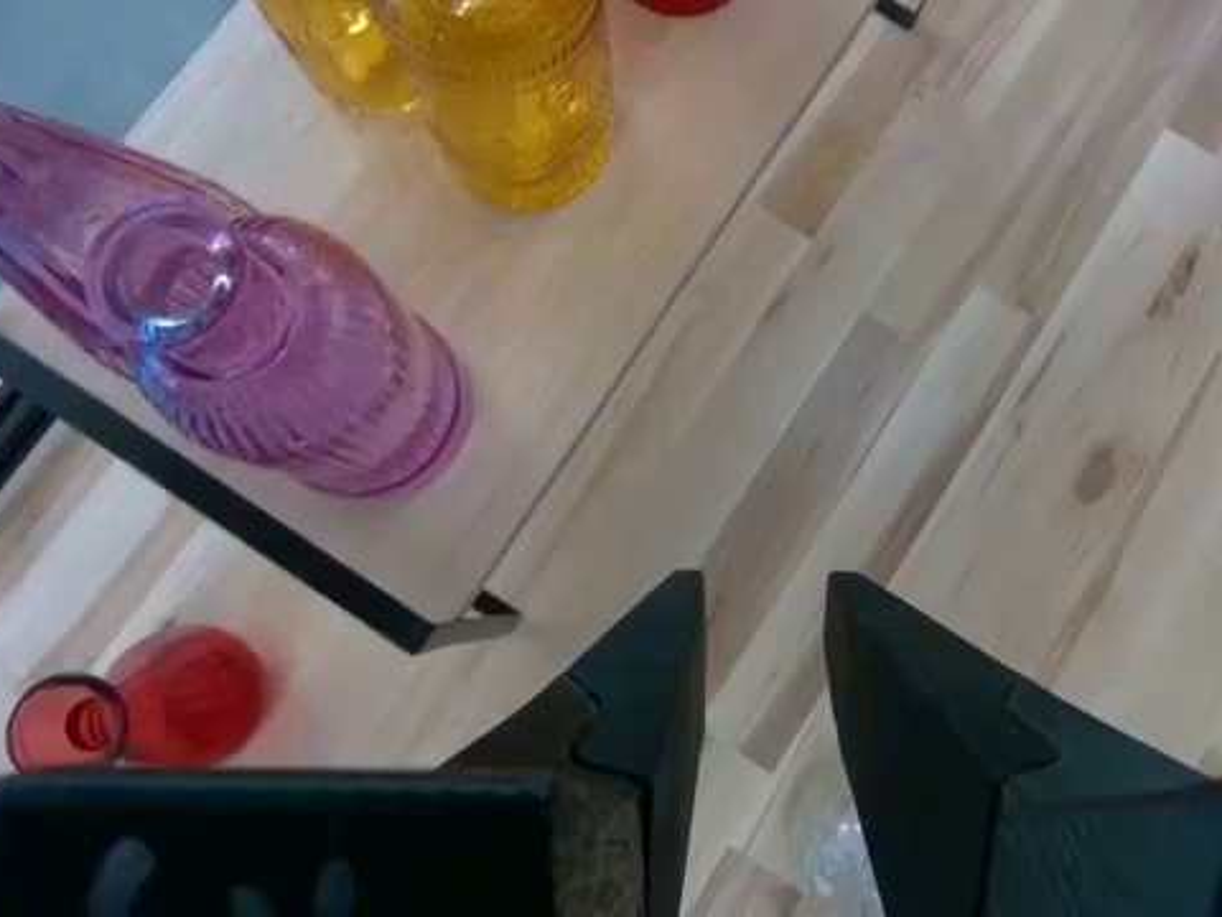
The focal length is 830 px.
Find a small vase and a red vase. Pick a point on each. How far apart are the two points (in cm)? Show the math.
Small vase: at (296, 370), depth ≈ 18.6 cm
Red vase: at (171, 714), depth ≈ 33.3 cm
Offset across the image ≈ 17.5 cm
Depth offset = 33.3 − 18.6 = 14.7 cm
Straight-line distance = √(offset across the image² + depth offset²) = √(17.5² + 14.7²) = 22.9 cm
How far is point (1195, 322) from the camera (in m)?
0.455
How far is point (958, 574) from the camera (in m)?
0.429
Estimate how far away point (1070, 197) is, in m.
0.463
